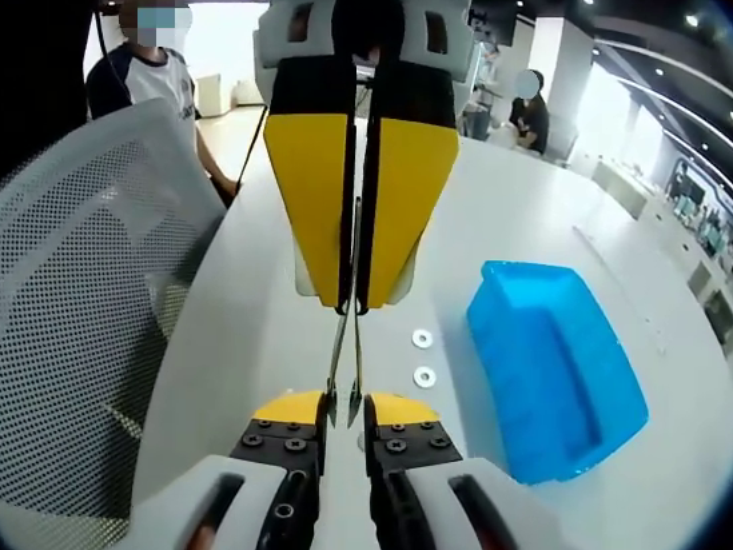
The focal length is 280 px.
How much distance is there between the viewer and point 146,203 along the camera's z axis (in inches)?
7.39

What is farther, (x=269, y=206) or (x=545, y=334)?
(x=269, y=206)

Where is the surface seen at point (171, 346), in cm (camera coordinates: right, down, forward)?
(-13.8, 5.3, 16.3)

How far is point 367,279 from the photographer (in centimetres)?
6.8

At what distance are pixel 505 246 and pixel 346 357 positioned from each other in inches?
9.85

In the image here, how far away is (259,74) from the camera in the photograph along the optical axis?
0.063 metres

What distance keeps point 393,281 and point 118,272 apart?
0.699 ft

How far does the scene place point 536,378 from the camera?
0.137 metres

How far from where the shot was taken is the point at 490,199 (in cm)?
42.4

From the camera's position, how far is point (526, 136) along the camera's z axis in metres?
1.760

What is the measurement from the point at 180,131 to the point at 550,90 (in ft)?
13.578

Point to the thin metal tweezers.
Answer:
(349, 302)

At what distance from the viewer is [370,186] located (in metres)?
0.066

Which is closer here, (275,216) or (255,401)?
(255,401)

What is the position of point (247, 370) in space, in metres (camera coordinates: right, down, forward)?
(-0.077, 0.063, 0.166)

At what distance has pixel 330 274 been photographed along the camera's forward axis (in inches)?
2.61

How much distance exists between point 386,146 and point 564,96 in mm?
4253

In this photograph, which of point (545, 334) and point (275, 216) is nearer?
point (545, 334)
